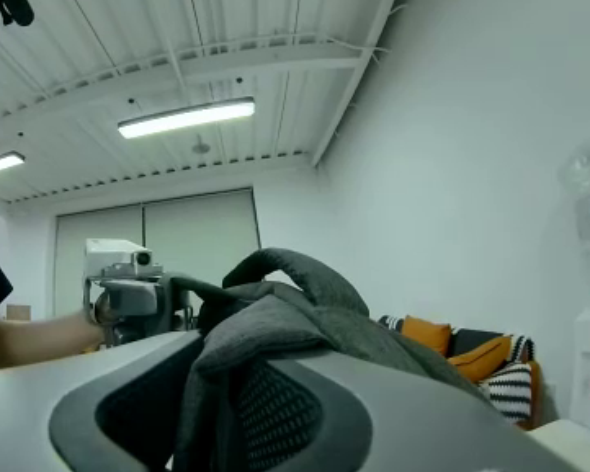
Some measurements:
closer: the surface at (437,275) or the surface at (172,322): The surface at (172,322)
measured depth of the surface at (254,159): 347 centimeters
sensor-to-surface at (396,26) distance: 150 centimeters
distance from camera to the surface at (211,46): 148 centimeters
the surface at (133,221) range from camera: 316 centimeters
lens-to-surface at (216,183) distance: 337 centimeters
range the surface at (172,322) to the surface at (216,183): 344 centimeters
